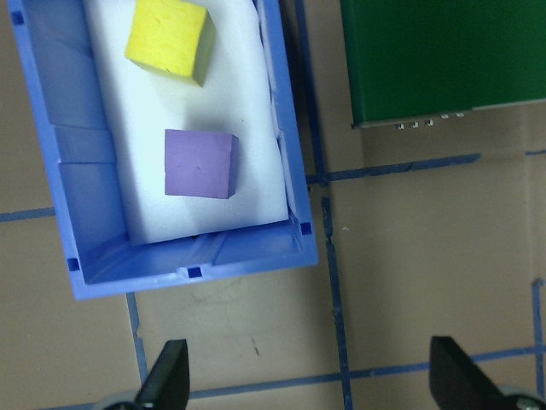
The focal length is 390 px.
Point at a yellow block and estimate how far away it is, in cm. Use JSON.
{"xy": [167, 40], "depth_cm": 34.7}
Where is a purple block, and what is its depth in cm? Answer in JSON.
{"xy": [200, 162], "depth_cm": 35.9}
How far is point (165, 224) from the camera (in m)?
0.43
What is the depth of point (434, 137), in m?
0.45
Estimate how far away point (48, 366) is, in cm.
47.6
